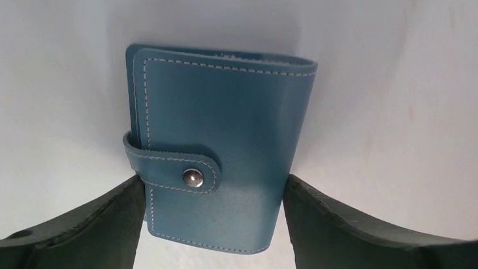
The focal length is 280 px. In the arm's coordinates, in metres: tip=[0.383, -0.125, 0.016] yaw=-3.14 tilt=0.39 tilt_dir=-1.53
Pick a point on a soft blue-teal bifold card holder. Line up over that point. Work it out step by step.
Soft blue-teal bifold card holder: at (218, 101)
Where the gripper would land: (213, 181)
Gap right in the picture ≈ 0.003 m
Gap up in the picture ≈ 0.050 m
Picture right, in the arm's axes = (cos(yaw), sin(yaw)) = (cos(-3.14), sin(-3.14)) = (-1.000, -0.002)
Picture up, in the arm's axes = (-sin(yaw), cos(yaw)) = (0.002, -1.000)
Move = gap right * picture right + gap up * picture up = 0.003 * (-1.000, -0.002) + 0.050 * (0.002, -1.000) = (-0.003, -0.050) m
Target = tip + move = (0.383, -0.125) + (-0.003, -0.050) = (0.380, -0.175) m
Length of the move = sqrt((-0.003)^2 + (-0.050)^2) = 0.050 m
Lined up before the move (within 0.02 m)? 0.050 >= 0.02, so no
